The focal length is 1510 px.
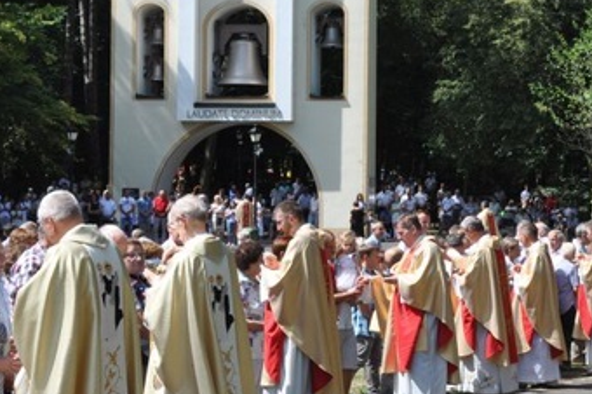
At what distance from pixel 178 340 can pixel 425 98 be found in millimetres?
41519

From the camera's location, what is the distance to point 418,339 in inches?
536

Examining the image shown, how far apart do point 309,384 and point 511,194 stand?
3910 cm

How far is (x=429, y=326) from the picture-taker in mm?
13720

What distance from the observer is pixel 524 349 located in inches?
655

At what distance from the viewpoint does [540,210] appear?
140 ft

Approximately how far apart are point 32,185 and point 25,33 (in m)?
12.5

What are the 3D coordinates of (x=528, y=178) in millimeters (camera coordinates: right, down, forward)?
(7575, -590, 48868)

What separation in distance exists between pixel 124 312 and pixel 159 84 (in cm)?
3442

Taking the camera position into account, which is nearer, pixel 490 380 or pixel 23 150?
pixel 490 380

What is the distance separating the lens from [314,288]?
11642 millimetres

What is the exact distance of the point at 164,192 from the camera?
41.3 metres

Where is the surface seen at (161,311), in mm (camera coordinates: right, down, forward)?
(-816, 691, 9268)

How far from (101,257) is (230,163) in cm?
4486

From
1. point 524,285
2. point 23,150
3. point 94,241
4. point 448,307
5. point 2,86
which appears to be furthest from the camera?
point 23,150

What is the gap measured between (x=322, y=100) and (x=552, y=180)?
9.25 meters

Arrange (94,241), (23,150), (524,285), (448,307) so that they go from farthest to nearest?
(23,150) > (524,285) > (448,307) > (94,241)

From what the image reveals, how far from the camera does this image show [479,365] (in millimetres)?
15754

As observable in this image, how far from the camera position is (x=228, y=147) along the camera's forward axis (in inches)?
2068

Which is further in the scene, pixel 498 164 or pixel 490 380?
pixel 498 164

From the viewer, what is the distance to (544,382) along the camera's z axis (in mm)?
17032

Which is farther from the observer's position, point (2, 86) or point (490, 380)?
point (2, 86)

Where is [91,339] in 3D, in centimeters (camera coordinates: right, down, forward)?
(-105, 73, 791)
